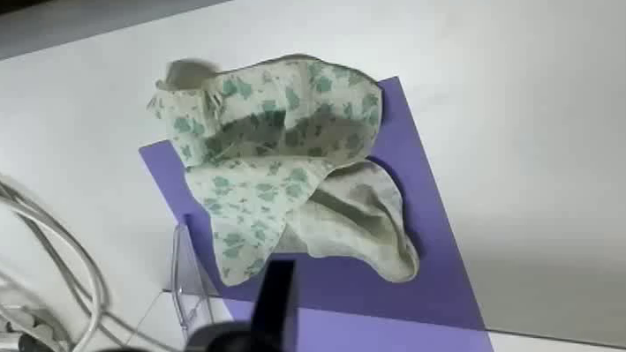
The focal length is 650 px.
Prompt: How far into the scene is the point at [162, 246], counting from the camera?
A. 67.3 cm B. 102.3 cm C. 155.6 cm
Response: A

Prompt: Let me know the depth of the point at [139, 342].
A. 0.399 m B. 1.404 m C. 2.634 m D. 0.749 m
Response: D

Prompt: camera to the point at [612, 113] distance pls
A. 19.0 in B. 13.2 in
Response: A

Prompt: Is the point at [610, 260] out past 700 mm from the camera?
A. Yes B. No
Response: B

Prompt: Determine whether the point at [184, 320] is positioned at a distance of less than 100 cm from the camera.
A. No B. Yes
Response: B

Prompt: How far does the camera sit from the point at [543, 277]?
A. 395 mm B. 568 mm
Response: B

